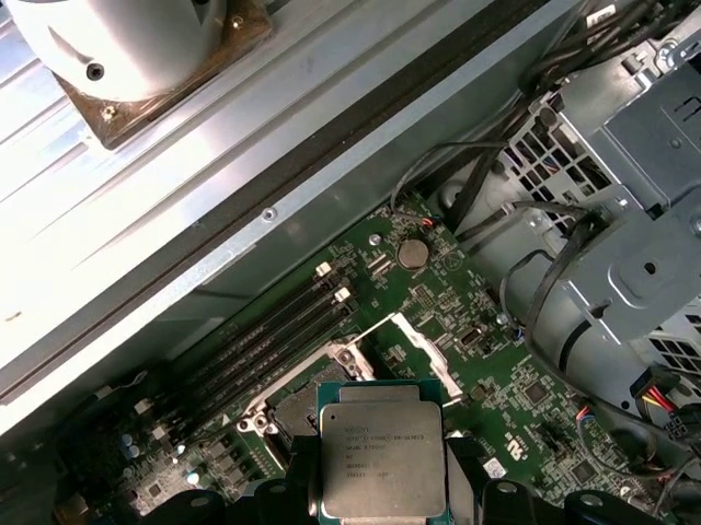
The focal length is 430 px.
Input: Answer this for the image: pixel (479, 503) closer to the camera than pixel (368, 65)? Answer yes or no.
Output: yes
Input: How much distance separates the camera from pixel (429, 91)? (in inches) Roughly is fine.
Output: around 6 inches
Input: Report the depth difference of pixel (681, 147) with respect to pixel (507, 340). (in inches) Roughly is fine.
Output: around -3 inches
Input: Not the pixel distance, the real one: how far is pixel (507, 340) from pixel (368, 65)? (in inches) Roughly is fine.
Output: around 9 inches
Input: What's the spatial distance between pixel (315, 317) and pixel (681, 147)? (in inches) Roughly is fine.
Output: around 9 inches
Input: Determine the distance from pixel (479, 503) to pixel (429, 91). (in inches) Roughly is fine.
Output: around 5 inches
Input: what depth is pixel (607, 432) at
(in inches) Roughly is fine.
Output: around 11 inches
